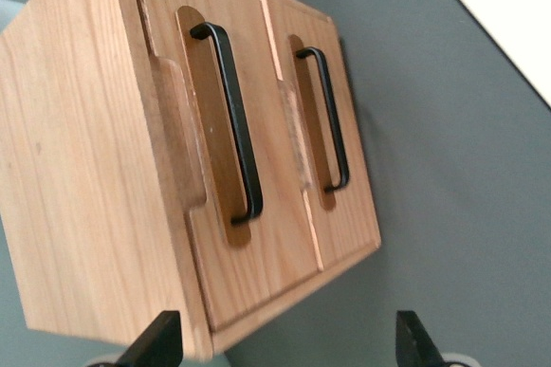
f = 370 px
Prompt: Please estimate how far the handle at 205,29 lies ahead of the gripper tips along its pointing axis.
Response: Around 15.7 centimeters

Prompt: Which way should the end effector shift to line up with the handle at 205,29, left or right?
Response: Left

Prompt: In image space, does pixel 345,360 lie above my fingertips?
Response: No

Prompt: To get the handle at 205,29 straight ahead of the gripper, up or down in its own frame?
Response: Up

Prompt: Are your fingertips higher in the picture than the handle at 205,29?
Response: No

